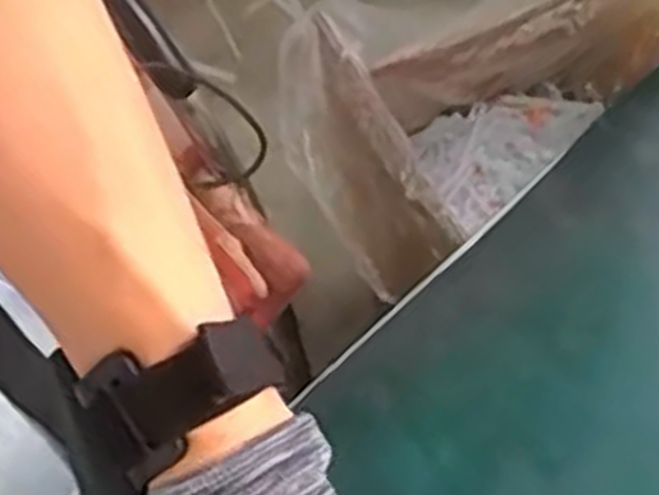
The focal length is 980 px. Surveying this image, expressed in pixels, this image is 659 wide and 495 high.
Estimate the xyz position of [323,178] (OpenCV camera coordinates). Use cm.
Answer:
(-0.5, -6.4, 92.1)

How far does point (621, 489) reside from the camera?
1.447 feet

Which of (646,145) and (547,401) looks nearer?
(547,401)

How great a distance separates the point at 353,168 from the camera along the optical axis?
0.901m

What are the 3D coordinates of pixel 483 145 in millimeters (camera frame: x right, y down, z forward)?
(181, -120, 1146)

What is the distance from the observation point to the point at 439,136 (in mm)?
1167

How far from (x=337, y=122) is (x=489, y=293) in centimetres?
44.6

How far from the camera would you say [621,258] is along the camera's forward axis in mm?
488

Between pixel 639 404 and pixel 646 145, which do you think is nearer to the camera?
pixel 639 404

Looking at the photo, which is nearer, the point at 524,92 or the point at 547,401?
the point at 547,401

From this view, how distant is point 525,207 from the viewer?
1.645 ft

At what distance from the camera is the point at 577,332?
472 mm

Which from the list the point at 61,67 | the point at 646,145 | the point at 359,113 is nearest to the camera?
the point at 61,67

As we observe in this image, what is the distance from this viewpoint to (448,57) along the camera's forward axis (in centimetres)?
96.2

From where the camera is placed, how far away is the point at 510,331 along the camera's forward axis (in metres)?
0.476

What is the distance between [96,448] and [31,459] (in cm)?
20.4

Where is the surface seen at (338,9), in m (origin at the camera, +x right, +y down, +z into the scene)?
(0.010, -0.235, 0.979)

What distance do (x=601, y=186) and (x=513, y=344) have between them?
0.103 meters

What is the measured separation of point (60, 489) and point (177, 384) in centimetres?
30.1

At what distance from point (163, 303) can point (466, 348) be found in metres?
0.225

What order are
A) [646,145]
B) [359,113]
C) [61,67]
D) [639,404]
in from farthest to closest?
[359,113]
[646,145]
[639,404]
[61,67]

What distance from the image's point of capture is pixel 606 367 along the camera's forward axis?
46.2 cm
